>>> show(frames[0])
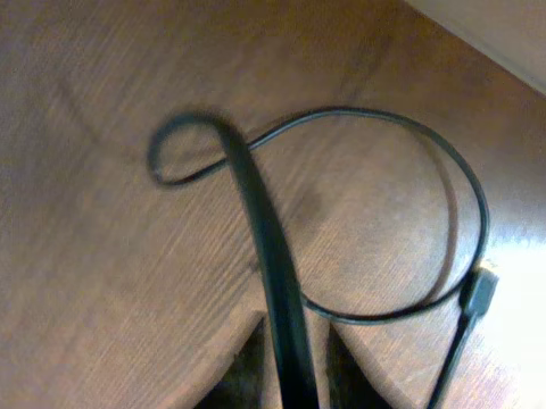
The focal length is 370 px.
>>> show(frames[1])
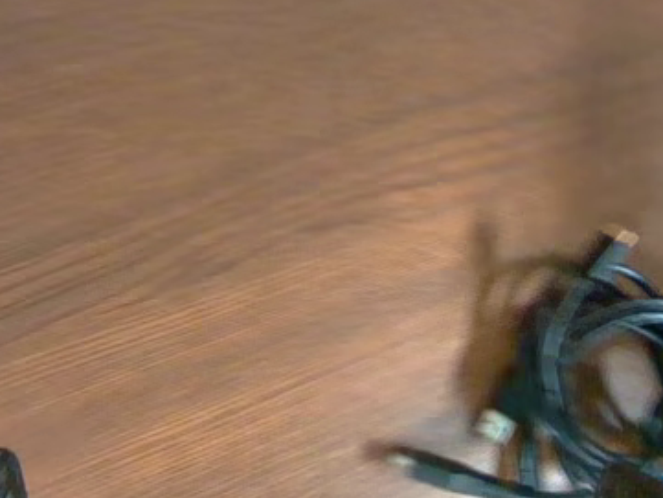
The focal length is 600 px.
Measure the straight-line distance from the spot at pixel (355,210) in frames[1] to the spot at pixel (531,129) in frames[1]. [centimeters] 11.6 cm
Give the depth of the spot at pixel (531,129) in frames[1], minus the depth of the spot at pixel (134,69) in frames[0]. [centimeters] 6.4 cm
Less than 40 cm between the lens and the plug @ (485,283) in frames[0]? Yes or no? yes
